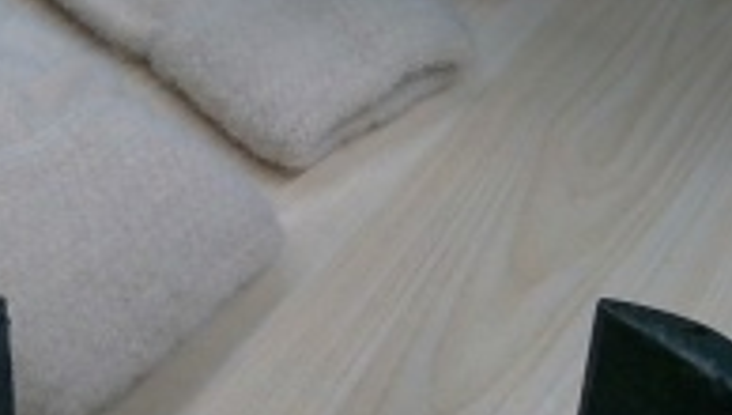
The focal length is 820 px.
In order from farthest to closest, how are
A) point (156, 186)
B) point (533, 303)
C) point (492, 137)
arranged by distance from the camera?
point (492, 137), point (533, 303), point (156, 186)

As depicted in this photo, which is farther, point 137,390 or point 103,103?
point 103,103

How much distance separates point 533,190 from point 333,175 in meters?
0.052

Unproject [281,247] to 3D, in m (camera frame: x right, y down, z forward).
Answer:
(-0.019, 0.009, 0.176)

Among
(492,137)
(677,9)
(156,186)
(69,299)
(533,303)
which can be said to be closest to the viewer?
(69,299)

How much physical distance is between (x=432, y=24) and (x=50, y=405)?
0.151 m

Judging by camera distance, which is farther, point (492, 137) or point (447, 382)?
point (492, 137)

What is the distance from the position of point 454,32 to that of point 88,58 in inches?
4.00

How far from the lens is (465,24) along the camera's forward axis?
25.8 cm

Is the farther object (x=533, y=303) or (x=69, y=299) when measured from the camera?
(x=533, y=303)

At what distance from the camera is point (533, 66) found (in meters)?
0.254

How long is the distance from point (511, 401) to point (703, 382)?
92 millimetres

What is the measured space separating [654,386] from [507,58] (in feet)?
0.570

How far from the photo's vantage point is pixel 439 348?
178 millimetres

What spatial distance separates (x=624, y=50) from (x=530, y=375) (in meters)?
0.129

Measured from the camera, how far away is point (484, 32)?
260 mm

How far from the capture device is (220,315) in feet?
0.554

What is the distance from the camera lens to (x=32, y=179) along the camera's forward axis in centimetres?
15.3

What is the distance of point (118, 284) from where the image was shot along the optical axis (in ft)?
0.484

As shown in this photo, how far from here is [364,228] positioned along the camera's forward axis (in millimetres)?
195

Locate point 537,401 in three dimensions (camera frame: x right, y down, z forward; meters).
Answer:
(0.035, 0.041, 0.175)

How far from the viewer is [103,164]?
0.163 metres

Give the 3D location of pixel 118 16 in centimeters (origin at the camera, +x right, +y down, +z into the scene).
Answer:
(-6.5, -5.0, 21.4)
